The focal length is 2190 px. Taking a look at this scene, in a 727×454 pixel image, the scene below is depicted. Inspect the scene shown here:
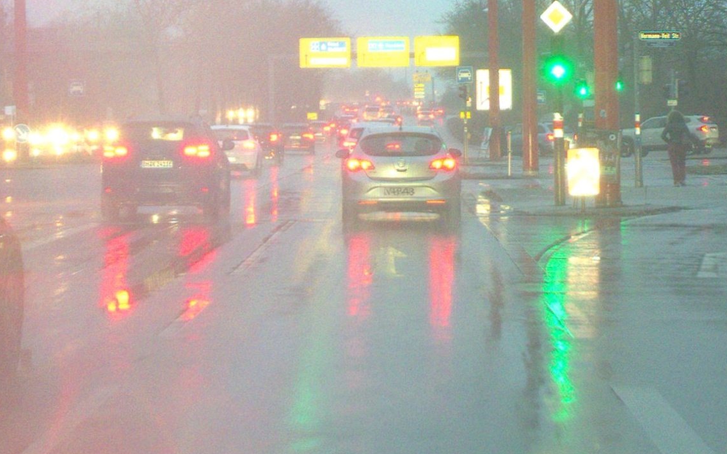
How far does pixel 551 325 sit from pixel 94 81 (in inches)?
1753

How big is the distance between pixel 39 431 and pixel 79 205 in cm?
6170

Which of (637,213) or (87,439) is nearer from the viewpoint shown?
(87,439)

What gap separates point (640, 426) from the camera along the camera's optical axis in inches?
1494

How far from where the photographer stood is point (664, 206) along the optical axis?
36.0 m

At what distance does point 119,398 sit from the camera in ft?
40.4

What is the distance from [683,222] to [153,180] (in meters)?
8.85

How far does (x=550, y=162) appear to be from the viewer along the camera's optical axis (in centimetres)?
3623

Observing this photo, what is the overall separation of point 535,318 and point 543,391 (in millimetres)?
1198

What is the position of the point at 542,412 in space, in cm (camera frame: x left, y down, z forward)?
(-294, 302, 3611)

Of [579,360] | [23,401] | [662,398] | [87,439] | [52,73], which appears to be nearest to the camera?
[87,439]

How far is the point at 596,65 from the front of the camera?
3791 centimetres

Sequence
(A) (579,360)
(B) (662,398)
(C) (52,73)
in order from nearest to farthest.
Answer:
(B) (662,398) → (A) (579,360) → (C) (52,73)

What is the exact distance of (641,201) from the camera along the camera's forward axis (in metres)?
36.1

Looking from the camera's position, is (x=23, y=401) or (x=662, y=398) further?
(x=662, y=398)

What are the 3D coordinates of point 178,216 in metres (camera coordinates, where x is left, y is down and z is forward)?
(2.82, -0.16, 33.62)

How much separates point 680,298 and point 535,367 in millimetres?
3136

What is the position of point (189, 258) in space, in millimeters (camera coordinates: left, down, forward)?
(2652, 466, 33661)

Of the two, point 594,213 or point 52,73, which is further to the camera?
point 52,73

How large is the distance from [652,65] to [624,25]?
1947 mm

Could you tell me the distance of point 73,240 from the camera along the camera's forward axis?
72.0 m

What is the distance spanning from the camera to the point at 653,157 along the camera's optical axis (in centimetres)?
3779

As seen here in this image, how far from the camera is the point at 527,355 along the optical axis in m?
38.2
